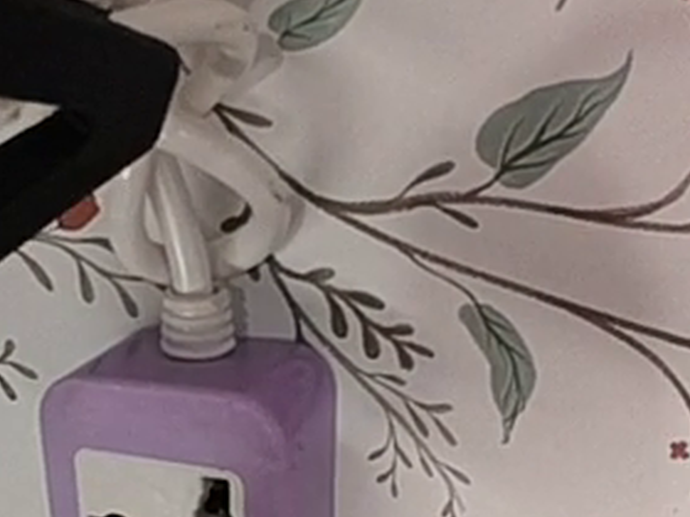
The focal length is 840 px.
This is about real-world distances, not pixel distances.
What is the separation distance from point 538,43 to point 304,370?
0.238 feet

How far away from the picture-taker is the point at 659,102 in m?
0.139

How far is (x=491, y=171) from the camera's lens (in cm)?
14.9

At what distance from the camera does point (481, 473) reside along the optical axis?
0.522 ft

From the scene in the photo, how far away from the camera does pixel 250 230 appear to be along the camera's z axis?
145 millimetres

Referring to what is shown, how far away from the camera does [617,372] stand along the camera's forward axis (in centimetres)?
14.9

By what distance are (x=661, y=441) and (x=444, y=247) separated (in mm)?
55

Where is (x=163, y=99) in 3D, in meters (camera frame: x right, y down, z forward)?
(-0.022, -0.020, 0.102)

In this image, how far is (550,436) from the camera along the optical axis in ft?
0.506

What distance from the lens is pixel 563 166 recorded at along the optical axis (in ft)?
0.478

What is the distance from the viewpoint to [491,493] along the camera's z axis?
0.159 metres

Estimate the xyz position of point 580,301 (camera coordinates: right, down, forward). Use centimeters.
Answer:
(4.3, 0.7, 14.9)

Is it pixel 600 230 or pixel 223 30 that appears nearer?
pixel 223 30

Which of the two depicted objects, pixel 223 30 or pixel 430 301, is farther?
pixel 430 301

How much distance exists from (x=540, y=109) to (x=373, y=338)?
0.174 feet

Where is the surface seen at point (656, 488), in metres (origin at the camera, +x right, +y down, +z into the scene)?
(0.061, 0.042, 0.151)

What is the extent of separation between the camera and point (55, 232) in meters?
0.174

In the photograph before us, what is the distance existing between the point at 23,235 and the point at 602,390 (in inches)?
4.19

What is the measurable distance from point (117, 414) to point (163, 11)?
0.229ft

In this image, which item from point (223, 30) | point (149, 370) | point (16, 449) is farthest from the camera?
point (16, 449)

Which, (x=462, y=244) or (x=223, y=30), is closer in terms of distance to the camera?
(x=223, y=30)

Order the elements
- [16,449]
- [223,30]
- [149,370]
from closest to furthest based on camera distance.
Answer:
[223,30] < [149,370] < [16,449]

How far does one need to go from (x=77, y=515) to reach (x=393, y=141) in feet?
0.301
